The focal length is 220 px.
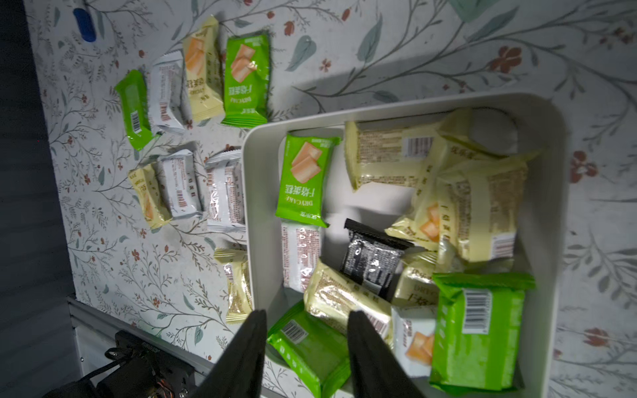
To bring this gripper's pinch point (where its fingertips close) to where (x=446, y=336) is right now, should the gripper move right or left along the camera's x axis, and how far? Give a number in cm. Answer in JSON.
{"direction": "right", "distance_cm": 8.2}

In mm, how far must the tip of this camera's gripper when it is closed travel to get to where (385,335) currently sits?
99

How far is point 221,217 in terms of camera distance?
0.818ft

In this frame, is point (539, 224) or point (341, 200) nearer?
point (539, 224)

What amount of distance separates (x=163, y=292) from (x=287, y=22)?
37.9cm

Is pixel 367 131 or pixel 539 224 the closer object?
pixel 539 224

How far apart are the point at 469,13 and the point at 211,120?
252mm

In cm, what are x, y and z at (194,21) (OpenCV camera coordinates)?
(-12.9, -18.3, 25.2)

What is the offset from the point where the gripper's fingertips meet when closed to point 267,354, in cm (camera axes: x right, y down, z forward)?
(-3.4, 7.4, 9.1)

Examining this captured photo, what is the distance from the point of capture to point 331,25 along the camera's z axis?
191 mm

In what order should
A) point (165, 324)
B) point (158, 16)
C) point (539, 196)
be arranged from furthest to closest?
point (165, 324), point (158, 16), point (539, 196)

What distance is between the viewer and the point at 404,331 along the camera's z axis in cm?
14.9

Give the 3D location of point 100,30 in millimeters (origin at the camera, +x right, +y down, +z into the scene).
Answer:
(-305, -226, 327)

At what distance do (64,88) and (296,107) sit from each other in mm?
462

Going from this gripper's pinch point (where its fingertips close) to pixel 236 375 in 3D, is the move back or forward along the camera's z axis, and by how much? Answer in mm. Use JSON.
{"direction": "back", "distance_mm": 33}

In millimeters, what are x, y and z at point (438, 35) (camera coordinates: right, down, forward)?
(94, -107, 160)

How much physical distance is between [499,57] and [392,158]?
0.296ft

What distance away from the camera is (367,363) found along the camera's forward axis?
0.068 m

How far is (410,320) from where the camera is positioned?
0.481 ft

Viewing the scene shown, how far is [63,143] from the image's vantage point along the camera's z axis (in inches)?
16.42

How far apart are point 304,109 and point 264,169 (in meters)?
0.066

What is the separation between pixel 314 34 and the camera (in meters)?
0.198

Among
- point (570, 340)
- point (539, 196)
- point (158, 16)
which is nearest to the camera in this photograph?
point (539, 196)

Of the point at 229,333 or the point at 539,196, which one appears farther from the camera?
the point at 229,333

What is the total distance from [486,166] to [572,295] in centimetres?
11.3

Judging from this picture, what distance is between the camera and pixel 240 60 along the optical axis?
215 millimetres

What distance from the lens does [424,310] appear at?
0.494 ft
